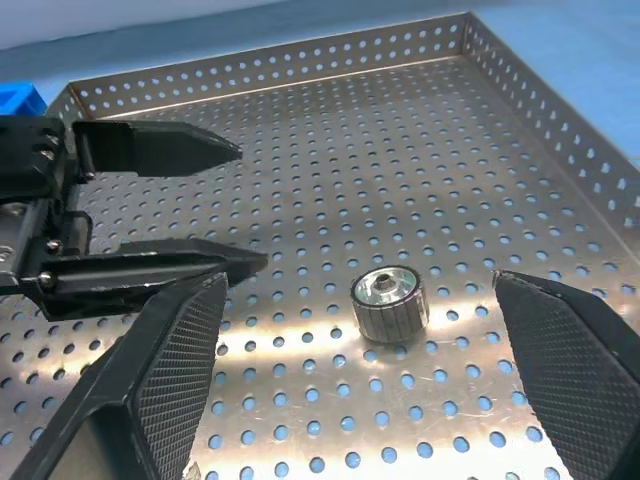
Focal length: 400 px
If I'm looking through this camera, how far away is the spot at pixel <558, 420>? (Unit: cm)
7.6 centimetres
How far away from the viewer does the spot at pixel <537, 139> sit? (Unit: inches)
11.5 inches
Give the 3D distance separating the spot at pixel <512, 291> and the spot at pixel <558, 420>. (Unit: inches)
1.1 inches
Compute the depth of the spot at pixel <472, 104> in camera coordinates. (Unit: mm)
342 millimetres
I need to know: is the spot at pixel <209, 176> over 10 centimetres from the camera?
yes
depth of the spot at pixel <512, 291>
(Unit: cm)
9.4 centimetres
